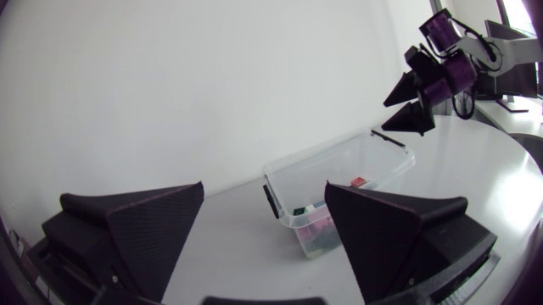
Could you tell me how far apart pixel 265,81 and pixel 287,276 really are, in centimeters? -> Roughly 55.3 cm.
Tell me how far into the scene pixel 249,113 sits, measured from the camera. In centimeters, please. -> It's roughly 62.7 cm from the lens.
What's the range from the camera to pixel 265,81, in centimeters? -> Roughly 60.8 cm.
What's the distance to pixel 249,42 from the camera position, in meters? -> Roughly 0.554 m from the viewpoint.
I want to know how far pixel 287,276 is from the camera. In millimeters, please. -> 320 mm.
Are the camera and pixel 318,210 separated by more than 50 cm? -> No.
